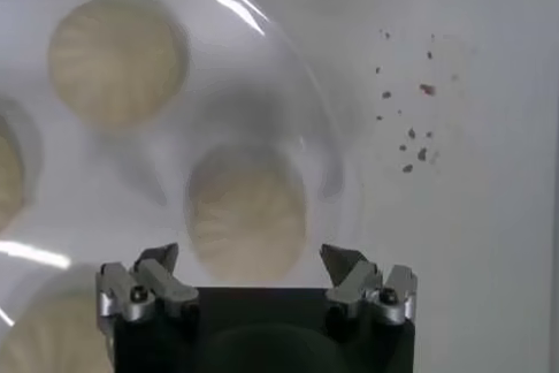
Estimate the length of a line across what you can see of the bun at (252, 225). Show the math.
Physical span ≈ 7.6 cm
Edges: (191, 225), (304, 225)
Span in the image = 304 − 191 = 113 px
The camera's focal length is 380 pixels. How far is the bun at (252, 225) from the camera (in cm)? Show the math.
Depth = focal length × physical span ÷ span in the image = 380 × 7.6 ÷ 113 = 25.6 cm
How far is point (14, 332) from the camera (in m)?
0.226
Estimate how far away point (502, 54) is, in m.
0.319
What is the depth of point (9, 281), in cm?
23.9
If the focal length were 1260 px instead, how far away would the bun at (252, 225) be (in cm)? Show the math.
Depth = focal length × physical span ÷ span in the image = 1260 × 7.6 ÷ 113 = 84.7 cm
